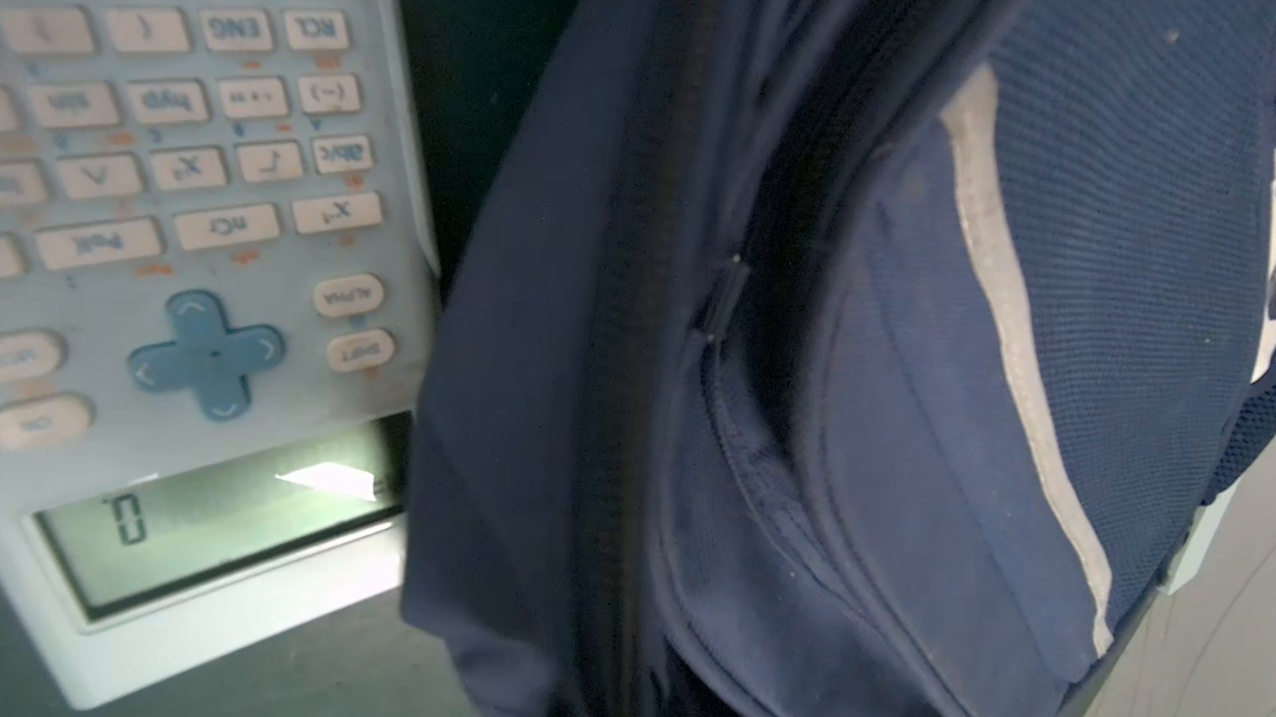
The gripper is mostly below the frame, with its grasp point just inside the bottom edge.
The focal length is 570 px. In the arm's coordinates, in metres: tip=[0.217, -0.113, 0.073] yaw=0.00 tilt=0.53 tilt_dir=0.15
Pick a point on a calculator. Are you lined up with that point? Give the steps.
Calculator: at (128, 266)
Where the gripper would land: (517, 519)
Offset right in the picture ≈ -0.058 m
Offset up in the picture ≈ 0.063 m
Picture right, in the arm's axes = (cos(yaw), sin(yaw)) = (cos(0.00), sin(0.00)) = (1.000, 0.000)
Picture up, in the arm's axes = (-sin(yaw), cos(yaw)) = (0.000, 1.000)
Move = offset right × picture right + offset up × picture up = -0.058 × (1.000, 0.000) + 0.063 × (0.000, 1.000) = (-0.058, 0.063) m
New position = tip + move = (0.217, -0.113) + (-0.058, 0.063) = (0.159, -0.050) m
Distance to move = √((-0.058)² + 0.063²) = 0.086 m
Lined up (within 0.02 m)? 0.086 ≥ 0.02, so no
